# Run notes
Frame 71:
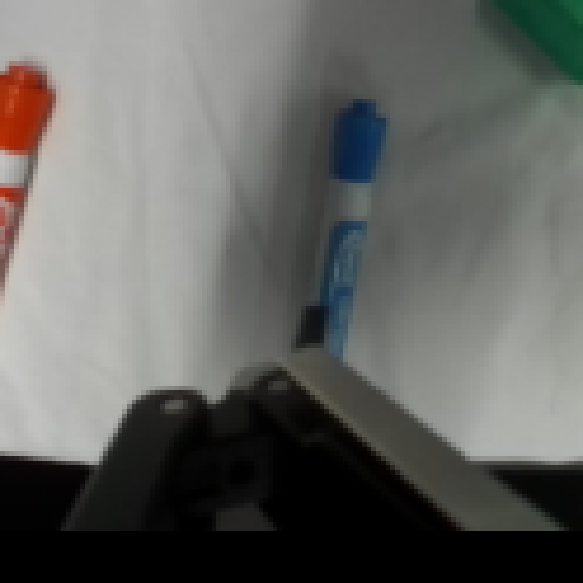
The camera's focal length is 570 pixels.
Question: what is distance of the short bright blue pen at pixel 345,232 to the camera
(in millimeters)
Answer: 213 mm

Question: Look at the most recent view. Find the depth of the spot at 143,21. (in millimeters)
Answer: 203 mm

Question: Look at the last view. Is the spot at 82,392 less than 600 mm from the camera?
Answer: Yes

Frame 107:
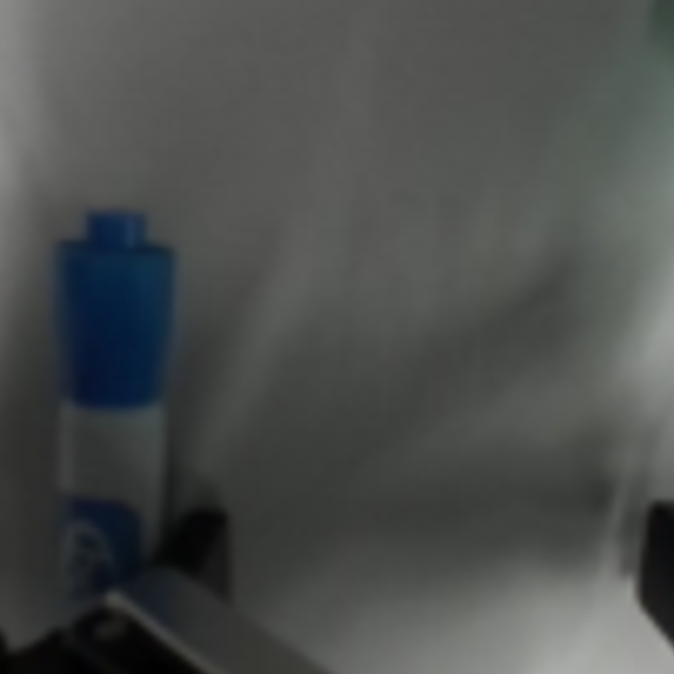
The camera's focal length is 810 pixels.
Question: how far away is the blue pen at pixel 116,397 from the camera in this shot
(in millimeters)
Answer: 128 mm

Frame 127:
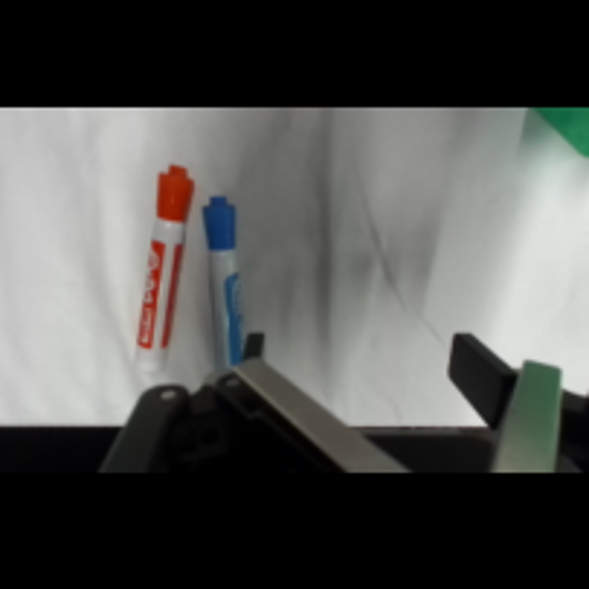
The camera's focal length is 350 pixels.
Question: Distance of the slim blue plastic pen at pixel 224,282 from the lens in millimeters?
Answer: 215 mm

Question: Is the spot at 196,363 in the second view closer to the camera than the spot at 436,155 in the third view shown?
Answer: Yes

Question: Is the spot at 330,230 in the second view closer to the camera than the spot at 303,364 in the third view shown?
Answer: Yes

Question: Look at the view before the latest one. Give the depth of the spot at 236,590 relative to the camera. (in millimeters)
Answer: 148 mm

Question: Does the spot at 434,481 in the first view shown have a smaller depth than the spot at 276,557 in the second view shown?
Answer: Yes

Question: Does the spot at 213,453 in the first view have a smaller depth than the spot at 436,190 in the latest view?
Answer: Yes

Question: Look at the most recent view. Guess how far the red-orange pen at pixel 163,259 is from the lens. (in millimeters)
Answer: 206 mm

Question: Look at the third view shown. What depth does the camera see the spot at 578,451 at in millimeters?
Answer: 105 mm

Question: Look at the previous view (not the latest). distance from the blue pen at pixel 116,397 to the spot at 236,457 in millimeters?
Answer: 26 mm

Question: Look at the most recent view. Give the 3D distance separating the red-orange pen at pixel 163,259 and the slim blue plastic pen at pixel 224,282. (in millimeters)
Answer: 38 mm

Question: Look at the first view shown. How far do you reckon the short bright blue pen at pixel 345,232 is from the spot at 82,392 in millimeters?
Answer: 133 mm

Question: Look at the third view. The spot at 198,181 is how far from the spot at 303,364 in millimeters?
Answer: 136 mm

